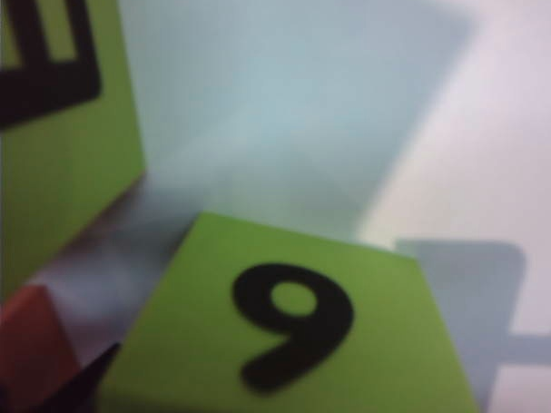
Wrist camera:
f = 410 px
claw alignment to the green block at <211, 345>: Left by 0.3 centimeters; up by 3.1 centimeters
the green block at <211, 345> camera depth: 6.0 centimeters
